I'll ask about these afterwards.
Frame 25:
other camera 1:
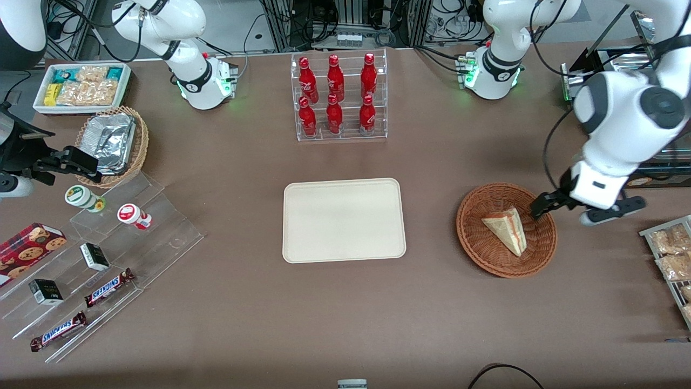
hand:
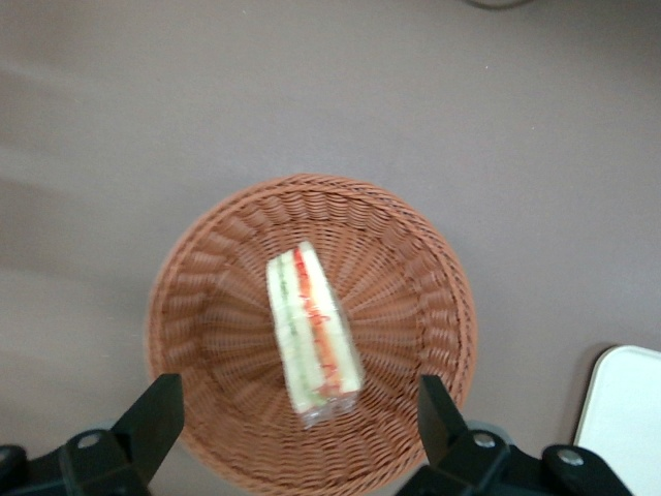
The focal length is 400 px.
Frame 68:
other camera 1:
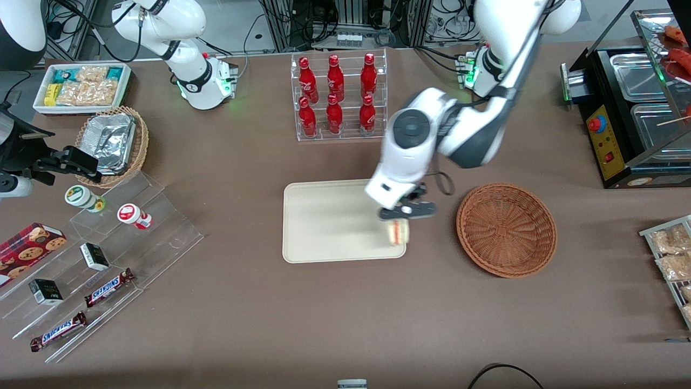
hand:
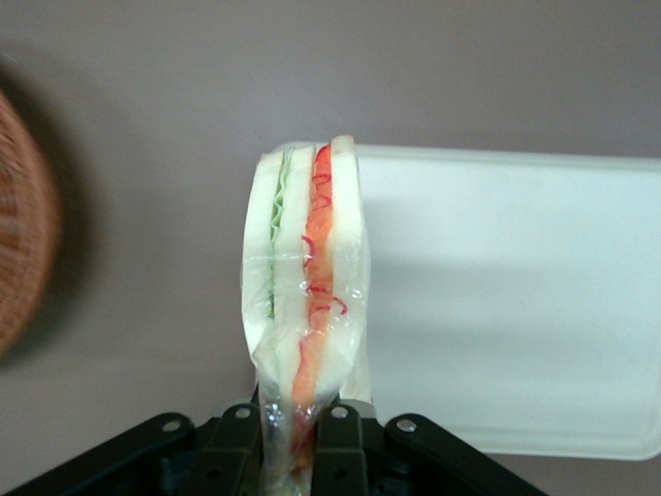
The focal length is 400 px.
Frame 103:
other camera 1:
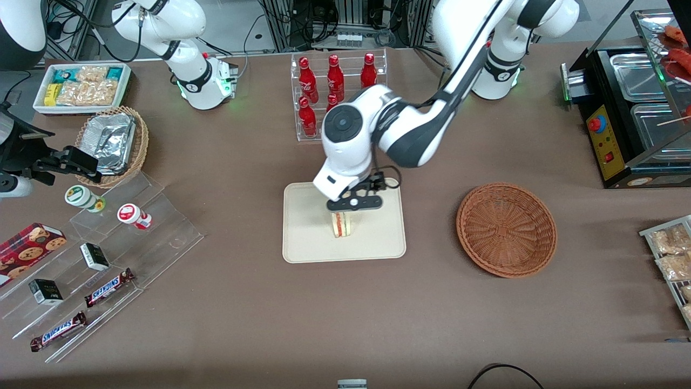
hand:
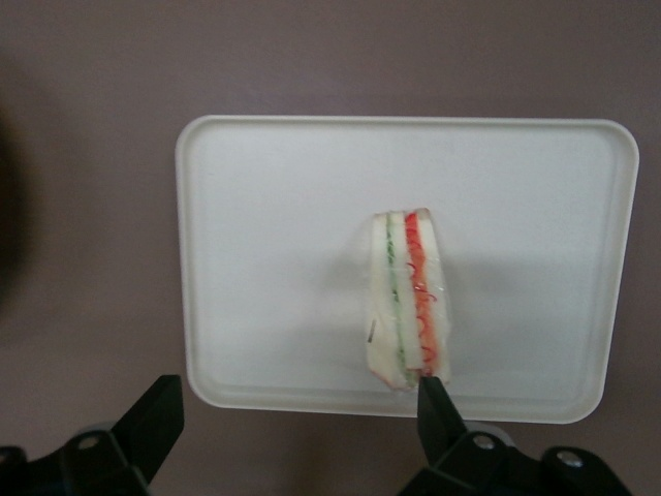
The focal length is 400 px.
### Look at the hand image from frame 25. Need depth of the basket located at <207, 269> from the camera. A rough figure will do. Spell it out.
thirty-seven centimetres

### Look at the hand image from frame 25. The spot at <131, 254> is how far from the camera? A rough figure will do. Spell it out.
forty centimetres

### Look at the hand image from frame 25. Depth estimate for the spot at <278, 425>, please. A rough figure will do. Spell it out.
thirty-nine centimetres

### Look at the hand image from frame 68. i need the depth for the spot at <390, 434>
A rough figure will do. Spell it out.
eleven centimetres

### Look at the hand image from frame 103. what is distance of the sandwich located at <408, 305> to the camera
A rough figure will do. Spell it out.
thirty-two centimetres

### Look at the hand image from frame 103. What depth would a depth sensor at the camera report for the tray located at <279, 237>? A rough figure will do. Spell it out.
thirty-six centimetres

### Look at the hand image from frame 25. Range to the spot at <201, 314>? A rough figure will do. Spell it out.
thirty-eight centimetres

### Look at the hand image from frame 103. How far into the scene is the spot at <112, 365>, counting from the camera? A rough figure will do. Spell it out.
thirty-nine centimetres

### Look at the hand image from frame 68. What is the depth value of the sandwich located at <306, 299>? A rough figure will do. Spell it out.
thirteen centimetres

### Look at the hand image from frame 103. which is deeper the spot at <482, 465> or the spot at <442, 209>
the spot at <442, 209>

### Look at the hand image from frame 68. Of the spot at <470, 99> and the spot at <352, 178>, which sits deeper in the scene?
the spot at <470, 99>

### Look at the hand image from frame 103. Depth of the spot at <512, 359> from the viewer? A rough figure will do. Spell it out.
thirty-six centimetres

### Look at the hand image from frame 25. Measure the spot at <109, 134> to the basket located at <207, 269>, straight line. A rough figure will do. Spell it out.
seventeen centimetres

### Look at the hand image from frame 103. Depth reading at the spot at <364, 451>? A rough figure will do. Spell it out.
thirty-nine centimetres

